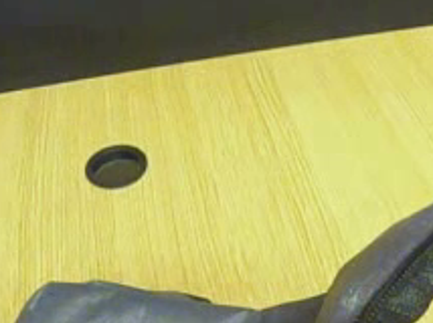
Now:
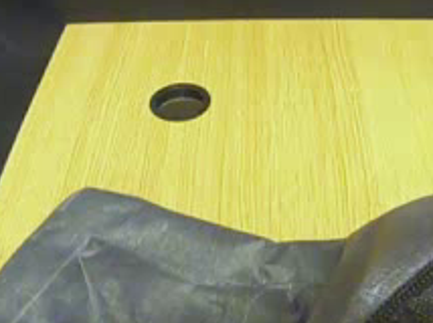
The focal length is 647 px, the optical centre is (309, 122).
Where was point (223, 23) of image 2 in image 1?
[141, 74]
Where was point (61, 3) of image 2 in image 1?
out of view
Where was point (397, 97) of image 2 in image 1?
[336, 127]
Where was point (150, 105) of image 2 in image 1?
[86, 174]
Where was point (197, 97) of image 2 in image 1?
[132, 158]
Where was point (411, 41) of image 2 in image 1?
[335, 65]
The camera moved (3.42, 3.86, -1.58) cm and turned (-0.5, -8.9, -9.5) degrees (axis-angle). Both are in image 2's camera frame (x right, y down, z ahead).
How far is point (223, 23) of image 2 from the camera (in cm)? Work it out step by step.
In image 1: (141, 74)
Lens distortion: too large to triangulate
Depth ~ 70.3 cm
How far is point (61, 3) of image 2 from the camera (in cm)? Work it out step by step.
In image 1: out of view, so can't triangulate
Depth ~ 65.1 cm
